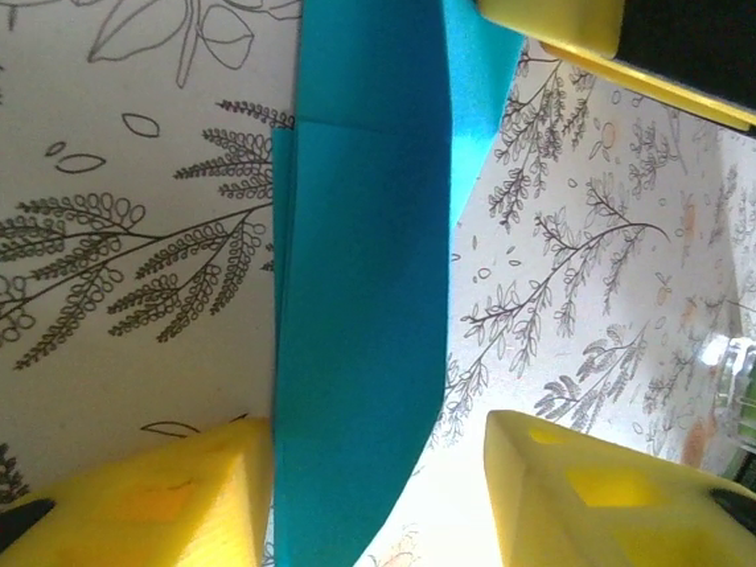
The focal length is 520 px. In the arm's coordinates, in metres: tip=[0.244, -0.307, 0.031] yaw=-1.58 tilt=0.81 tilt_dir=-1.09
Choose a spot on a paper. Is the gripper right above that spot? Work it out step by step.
Paper: pixel (365, 331)
Spot straight below the gripper: (377, 438)
Error right in the picture ≈ 0.002 m
Error up in the picture ≈ 0.019 m
Picture right, in the arm's axes = (cos(yaw), sin(yaw)) = (cos(-1.58), sin(-1.58)) = (-0.009, -1.000)
Picture up, in the arm's axes = (-sin(yaw), cos(yaw)) = (1.000, -0.009)
Move = error right × picture right + error up × picture up = 0.002 × (-0.009, -1.000) + 0.019 × (1.000, -0.009) = (0.019, -0.002) m
New position = tip + move = (0.244, -0.307) + (0.019, -0.002) = (0.263, -0.309) m
Length of the move = √(0.019² + (-0.002)²) = 0.019 m
Lined up (within 0.02 m)? 0.019 < 0.02, so yes
